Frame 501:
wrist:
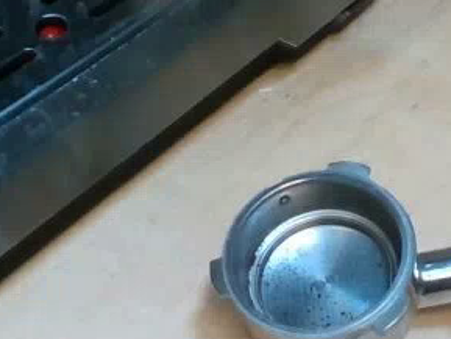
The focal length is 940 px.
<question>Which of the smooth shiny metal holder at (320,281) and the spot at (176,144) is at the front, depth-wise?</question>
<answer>the smooth shiny metal holder at (320,281)</answer>
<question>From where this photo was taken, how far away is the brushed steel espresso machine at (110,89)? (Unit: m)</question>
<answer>0.317 m</answer>
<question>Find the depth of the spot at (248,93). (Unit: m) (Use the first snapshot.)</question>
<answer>0.389 m</answer>
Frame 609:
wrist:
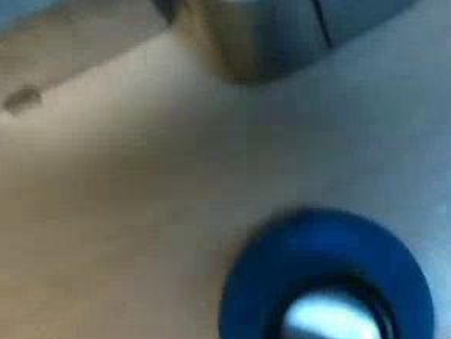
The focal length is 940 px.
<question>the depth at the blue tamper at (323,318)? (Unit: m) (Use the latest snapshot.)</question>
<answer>0.212 m</answer>
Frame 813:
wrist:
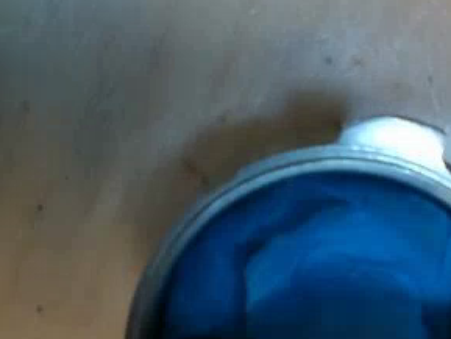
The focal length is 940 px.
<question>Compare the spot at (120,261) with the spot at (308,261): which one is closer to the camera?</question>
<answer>the spot at (308,261)</answer>
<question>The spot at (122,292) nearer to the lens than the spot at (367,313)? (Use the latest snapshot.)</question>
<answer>no</answer>
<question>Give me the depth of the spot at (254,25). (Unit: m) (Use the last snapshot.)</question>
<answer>0.164 m</answer>
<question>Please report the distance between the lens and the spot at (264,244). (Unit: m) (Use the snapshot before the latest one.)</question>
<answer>0.218 m</answer>
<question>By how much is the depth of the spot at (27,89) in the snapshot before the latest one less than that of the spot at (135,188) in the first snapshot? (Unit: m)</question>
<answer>0.121 m</answer>
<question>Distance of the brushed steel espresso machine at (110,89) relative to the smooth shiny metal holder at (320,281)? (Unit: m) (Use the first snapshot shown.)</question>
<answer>0.094 m</answer>
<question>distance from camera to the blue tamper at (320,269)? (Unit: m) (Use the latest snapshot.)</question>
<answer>0.116 m</answer>
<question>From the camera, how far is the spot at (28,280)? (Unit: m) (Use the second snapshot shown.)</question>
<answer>0.238 m</answer>
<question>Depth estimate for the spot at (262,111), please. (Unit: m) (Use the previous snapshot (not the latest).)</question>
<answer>0.237 m</answer>
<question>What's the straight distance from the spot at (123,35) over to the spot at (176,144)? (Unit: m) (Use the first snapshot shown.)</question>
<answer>0.057 m</answer>
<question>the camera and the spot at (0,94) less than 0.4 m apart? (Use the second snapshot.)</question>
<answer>yes</answer>
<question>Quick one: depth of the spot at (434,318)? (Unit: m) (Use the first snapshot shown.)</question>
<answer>0.320 m</answer>
